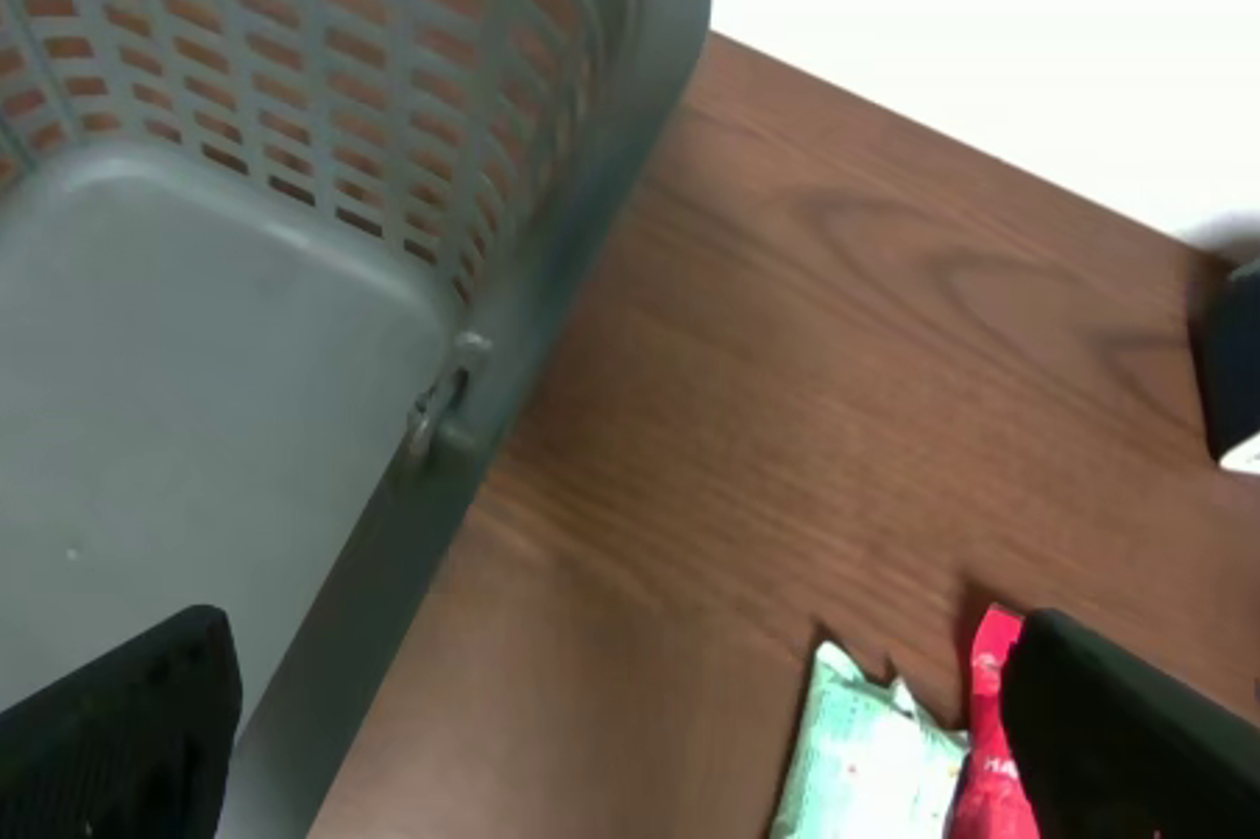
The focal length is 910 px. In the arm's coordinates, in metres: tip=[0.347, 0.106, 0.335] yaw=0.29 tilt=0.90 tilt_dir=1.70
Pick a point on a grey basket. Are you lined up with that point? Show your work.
Grey basket: pixel (132, 255)
Spot straight below the gripper: (448, 725)
Error right in the image ≈ -0.175 m
Error up in the image ≈ 0.215 m
Image right, in the arm's axes = (cos(yaw), sin(yaw)) = (cos(0.29), sin(0.29)) = (0.958, 0.286)
Image up, in the arm's axes = (-sin(yaw), cos(yaw)) = (-0.286, 0.958)
Move = error right · image right + error up · image up = -0.175 · (0.958, 0.286) + 0.215 · (-0.286, 0.958) = (-0.229, 0.156) m
New position = tip + move = (0.347, 0.106) + (-0.229, 0.156) = (0.118, 0.262) m
Length of the move = √((-0.229)² + 0.156²) = 0.277 m
Lined up (within 0.02 m)? 0.277 ≥ 0.02, so no
